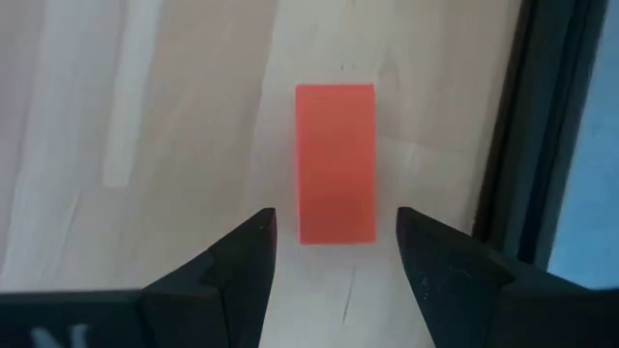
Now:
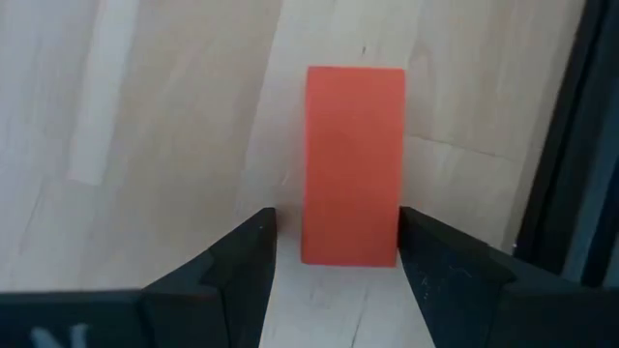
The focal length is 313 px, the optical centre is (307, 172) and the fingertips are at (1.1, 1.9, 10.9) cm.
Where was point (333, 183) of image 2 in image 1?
[320, 179]
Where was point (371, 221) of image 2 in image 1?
[354, 208]
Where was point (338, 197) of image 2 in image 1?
[326, 190]
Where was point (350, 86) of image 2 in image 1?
[331, 99]
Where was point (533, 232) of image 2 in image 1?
[486, 210]
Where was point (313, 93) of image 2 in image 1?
[302, 107]
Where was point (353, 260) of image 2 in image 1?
[341, 238]
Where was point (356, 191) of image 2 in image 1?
[339, 184]
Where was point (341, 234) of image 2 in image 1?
[330, 219]
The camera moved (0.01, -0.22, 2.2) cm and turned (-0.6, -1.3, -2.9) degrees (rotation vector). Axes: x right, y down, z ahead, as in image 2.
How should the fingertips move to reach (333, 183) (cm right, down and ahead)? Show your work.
Match in image 1: (320, 179)
Lens distortion: small
With the camera's turn undone = (320, 179) rotated by (0.6, 1.3, 2.9) degrees = (327, 177)
Disparity in x = 327 - 333 = -6 px, too small to triangulate
Estimated depth ~ 9.1 cm
Right of the camera = (x - centre x) * depth / focal length = (333 - 307) * 9.1 / 313 = 0.8 cm
Down from the camera = (y - centre y) * depth / focal length = (183 - 172) * 9.1 / 313 = 0.3 cm
From the fingertips = (right, down, depth) - fingertips = (0.8, 0.3, 9.1) - (1.1, 1.9, 10.9) = (-0.3, -1.6, -1.8) cm
Is that point where the fingertips would close? no
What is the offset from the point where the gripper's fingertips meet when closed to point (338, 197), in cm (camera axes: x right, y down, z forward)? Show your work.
Match in image 1: (326, 190)
Lens distortion: small
With the camera's turn undone = (326, 190) rotated by (0.6, 1.3, 2.9) degrees = (332, 188)
Disparity in y = 188 - 197 = -9 px, too small to triangulate
Estimated depth ~ 9.2 cm
Right of the camera = (x - centre x) * depth / focal length = (338 - 307) * 9.2 / 313 = 0.9 cm
Down from the camera = (y - centre y) * depth / focal length = (197 - 172) * 9.2 / 313 = 0.7 cm
From the fingertips = (right, down, depth) - fingertips = (0.9, 0.7, 9.2) - (1.1, 1.9, 10.9) = (-0.2, -1.2, -1.7) cm
Is that point where the fingertips would close? maybe
